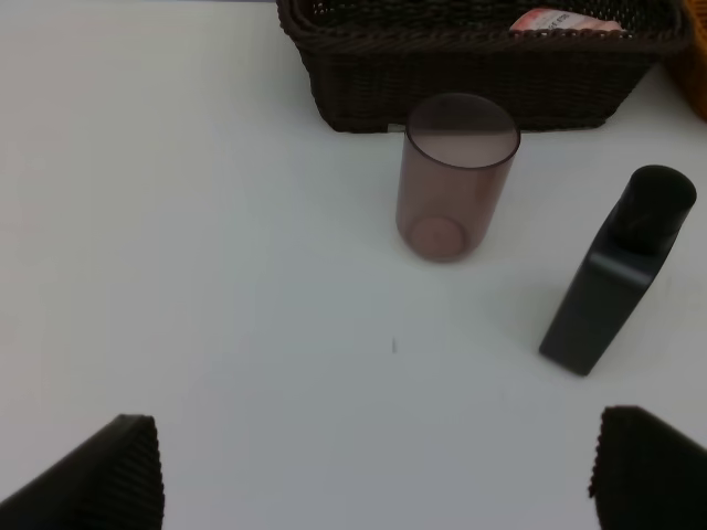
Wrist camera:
Would 300 millimetres of travel straight ahead put the fingertips further forward than the dark basket @ (476, 78)? Return JSON. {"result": false}
Does the gripper move toward the dark basket @ (476, 78) when it travels right? Return JSON. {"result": true}
To open up space between the gripper and the mauve cup, which way should the gripper move sideways? Return JSON. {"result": "left"}
If the gripper has to avoid the dark basket @ (476, 78), which way should it move vertically in the image, up or down? Return JSON. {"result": "down"}
quick one: in the image, would the dark basket @ (476, 78) go down or up to get to the mauve cup? Return JSON. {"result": "down"}
